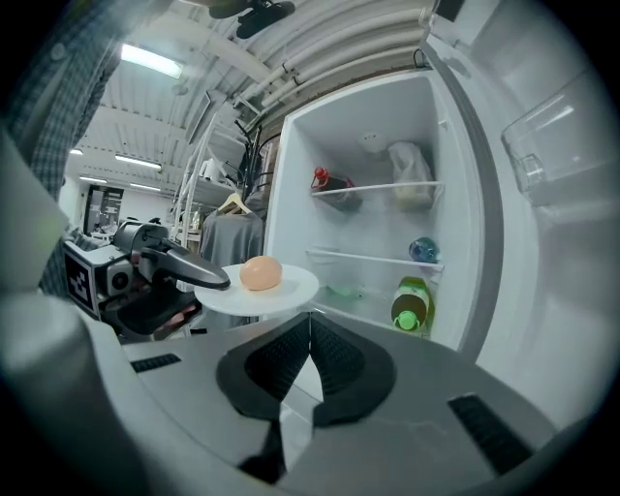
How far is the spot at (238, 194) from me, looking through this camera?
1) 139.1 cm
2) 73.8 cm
2)
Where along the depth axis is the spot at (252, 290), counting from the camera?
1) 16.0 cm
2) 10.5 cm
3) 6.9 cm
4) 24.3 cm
1)
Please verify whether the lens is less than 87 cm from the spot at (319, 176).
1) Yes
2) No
1)
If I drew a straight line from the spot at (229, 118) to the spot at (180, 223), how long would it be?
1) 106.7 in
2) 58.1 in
2)
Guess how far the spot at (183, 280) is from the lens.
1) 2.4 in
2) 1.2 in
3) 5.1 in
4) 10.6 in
3)
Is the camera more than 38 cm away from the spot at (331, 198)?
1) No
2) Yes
2)
